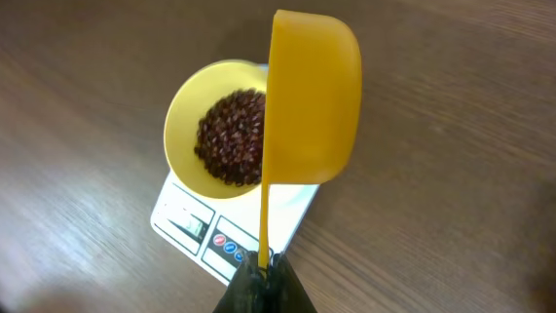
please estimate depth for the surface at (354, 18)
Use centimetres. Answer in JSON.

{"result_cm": 32.8}

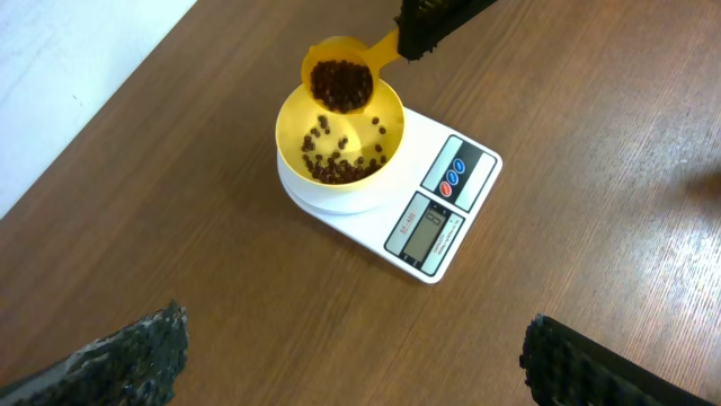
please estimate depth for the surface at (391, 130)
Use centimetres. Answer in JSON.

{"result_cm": 36.1}

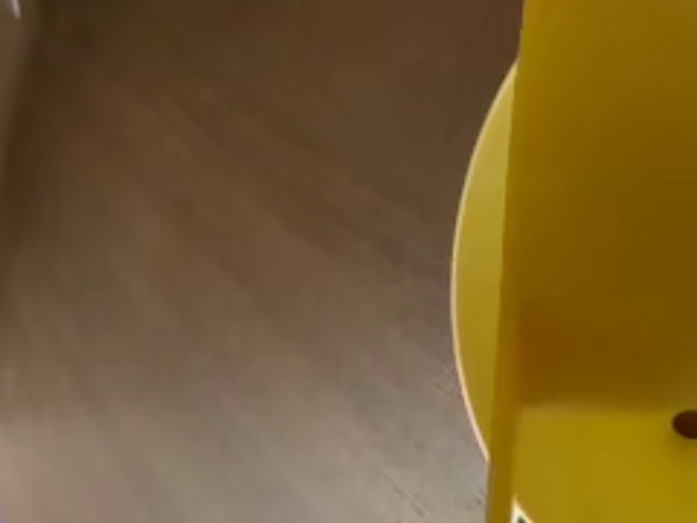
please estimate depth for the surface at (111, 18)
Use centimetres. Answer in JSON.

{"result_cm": 69.7}

